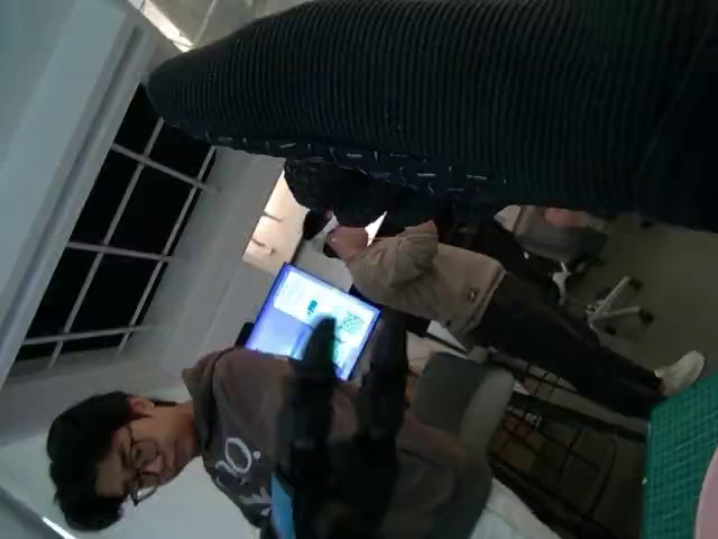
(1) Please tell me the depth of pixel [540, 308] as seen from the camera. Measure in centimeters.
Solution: 138 cm
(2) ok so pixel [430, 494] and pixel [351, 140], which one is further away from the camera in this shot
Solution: pixel [430, 494]
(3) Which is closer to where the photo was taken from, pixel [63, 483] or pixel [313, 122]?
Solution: pixel [313, 122]
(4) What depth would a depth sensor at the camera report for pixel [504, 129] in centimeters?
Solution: 6 cm
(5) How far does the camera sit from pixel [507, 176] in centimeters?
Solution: 6 cm
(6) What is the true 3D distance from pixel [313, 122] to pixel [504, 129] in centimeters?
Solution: 3 cm
